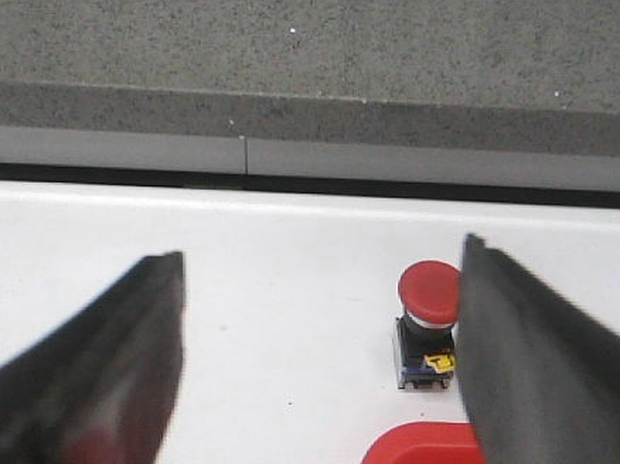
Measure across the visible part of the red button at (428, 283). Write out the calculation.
Physical size ≈ 3.5 cm
Opposite edges: (427, 321), (429, 260)
Apparent size = √((429 − 427)² + (321 − 260)²) = 61 px
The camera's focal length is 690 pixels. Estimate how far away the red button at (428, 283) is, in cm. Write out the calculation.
Depth = focal length × physical size / apparent size = 690 × 3.5 / 61 = 39.6 cm
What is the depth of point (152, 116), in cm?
46.9
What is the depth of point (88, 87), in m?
0.45
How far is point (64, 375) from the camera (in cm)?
7.6
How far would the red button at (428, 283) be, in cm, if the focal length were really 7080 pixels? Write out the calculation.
Depth = focal length × physical size / apparent size = 7080 × 3.5 / 61 = 406.2 cm
